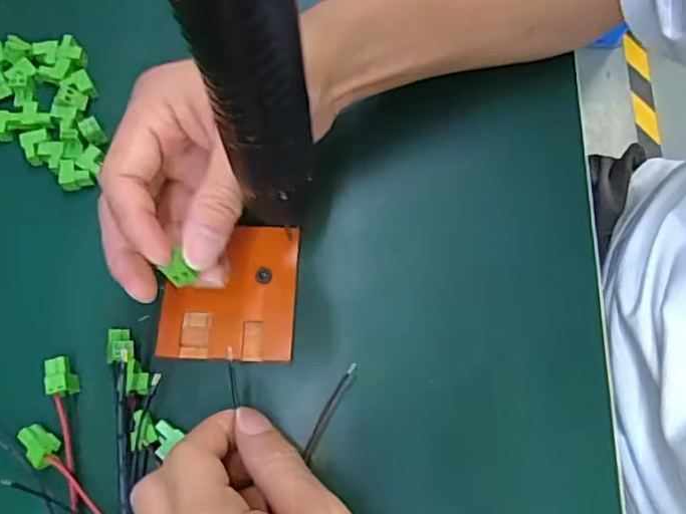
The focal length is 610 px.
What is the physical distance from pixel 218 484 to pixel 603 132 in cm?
126.3

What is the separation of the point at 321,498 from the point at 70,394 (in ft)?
0.514

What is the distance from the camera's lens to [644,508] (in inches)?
15.44

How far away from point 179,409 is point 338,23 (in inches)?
8.36

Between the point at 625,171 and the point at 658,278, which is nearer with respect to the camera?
the point at 658,278

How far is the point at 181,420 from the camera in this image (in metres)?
0.314

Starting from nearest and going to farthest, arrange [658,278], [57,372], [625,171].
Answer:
1. [57,372]
2. [658,278]
3. [625,171]

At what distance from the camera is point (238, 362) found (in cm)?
32.4

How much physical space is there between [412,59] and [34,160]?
0.754ft

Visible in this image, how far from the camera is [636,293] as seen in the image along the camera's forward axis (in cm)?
39.5

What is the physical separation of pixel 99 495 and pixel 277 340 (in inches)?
4.55

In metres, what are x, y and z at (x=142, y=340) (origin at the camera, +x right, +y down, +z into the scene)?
(-0.107, 0.045, 0.324)

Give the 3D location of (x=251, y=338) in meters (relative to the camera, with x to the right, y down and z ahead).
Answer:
(-0.049, 0.044, 0.326)

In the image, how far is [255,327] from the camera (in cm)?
32.8

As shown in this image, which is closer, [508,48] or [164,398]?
[164,398]

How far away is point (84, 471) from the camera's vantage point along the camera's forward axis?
30.8 centimetres

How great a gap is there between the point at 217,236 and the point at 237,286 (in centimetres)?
6.5

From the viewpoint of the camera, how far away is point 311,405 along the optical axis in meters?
0.319

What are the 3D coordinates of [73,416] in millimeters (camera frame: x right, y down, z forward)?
(-141, 83, 318)

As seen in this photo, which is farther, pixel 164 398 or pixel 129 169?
pixel 164 398

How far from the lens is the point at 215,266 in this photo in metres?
0.274

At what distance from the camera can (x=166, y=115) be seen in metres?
0.270

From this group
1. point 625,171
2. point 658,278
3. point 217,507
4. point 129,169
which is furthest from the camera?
point 625,171
